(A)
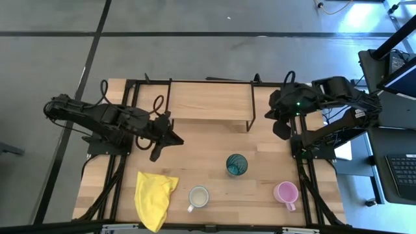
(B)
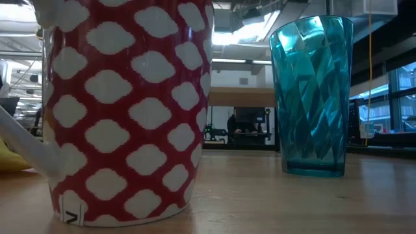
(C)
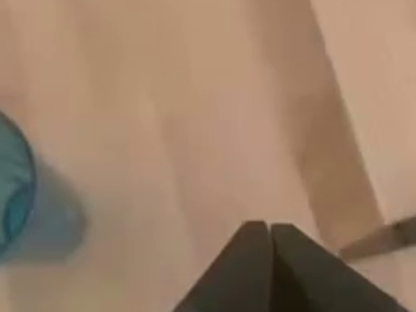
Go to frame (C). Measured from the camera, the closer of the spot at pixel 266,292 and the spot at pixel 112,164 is the spot at pixel 266,292.
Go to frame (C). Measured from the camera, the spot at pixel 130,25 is 49.2 cm away.
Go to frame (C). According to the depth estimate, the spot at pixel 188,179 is 45.6 cm from the camera.
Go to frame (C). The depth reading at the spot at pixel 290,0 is 49.0 cm.
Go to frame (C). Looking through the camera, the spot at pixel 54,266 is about 44.3 cm away.
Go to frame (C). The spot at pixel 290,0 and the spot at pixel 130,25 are 13.1 cm apart.
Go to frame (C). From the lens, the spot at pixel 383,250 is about 43.3 cm away.
